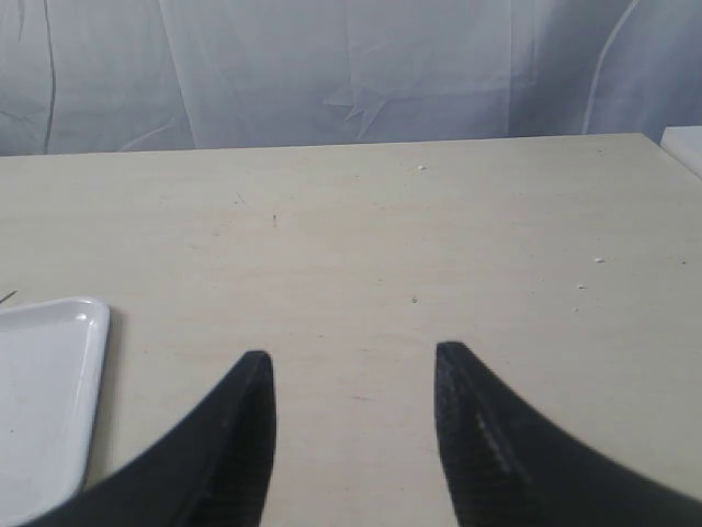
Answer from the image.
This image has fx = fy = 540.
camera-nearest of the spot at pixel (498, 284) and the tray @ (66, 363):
The tray @ (66, 363)
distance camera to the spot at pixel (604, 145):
65.6 cm
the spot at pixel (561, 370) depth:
35.9 cm
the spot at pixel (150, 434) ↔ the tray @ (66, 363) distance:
9.6 cm
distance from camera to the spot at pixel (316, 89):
78.4 cm
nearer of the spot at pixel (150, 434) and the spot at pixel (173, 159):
The spot at pixel (150, 434)
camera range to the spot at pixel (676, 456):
30.4 cm
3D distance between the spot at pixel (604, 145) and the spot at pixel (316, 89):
39.2 cm
